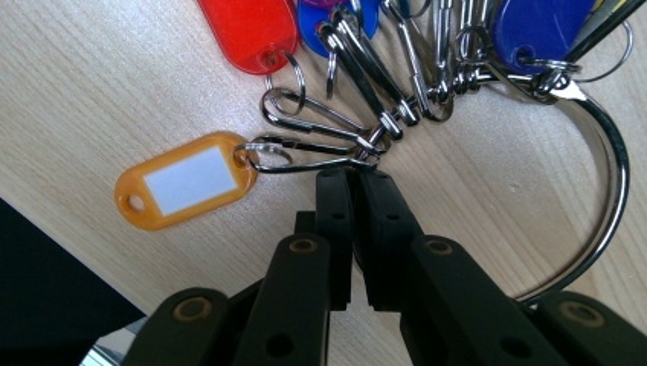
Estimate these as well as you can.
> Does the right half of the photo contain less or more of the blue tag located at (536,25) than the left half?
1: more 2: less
1
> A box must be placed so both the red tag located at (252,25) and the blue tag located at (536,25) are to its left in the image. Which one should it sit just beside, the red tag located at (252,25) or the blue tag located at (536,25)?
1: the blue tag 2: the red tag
1
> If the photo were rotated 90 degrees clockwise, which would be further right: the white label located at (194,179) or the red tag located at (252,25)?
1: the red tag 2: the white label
1
